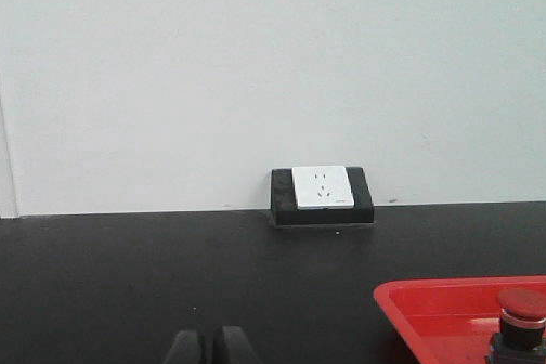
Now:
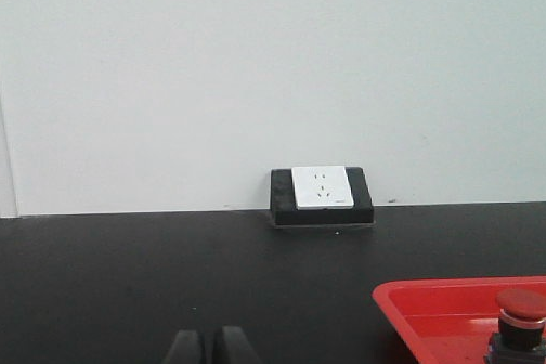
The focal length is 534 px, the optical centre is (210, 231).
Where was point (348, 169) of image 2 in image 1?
[348, 169]
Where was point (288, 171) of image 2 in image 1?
[288, 171]
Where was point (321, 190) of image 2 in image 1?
[321, 189]
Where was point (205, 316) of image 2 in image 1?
[205, 316]
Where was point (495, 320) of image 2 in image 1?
[496, 319]
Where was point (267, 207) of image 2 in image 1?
[267, 207]
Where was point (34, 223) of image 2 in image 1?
[34, 223]
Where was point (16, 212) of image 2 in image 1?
[17, 213]
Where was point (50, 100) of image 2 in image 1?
[50, 100]
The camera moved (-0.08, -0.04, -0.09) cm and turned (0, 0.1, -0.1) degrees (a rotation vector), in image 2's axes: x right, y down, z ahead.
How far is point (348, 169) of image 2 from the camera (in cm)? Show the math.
In image 1: (348, 169)
Lens distortion: small
Without the rotation = (348, 169) rotated by (0, -0.1, 0.1) degrees = (347, 169)
Shift in x = 347 - 348 = -1 px, too small to triangulate
Depth by eye: about 84.9 cm
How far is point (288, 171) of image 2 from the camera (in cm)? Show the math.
In image 1: (288, 171)
Lens distortion: small
Without the rotation = (288, 171) rotated by (0, -0.1, 0.1) degrees = (287, 171)
Shift in x = 287 - 288 = -1 px, too small to triangulate
Depth by eye: about 84.8 cm
